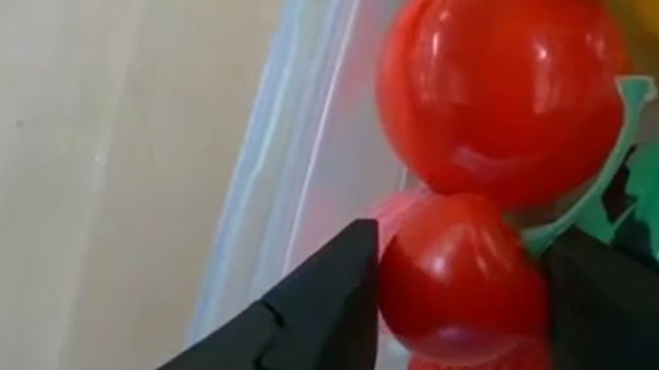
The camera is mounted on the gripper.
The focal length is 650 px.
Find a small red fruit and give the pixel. 456,273
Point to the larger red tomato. 500,82
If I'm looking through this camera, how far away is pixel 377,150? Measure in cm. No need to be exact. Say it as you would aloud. Seventeen centimetres.
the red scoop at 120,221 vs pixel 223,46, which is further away Not visible.
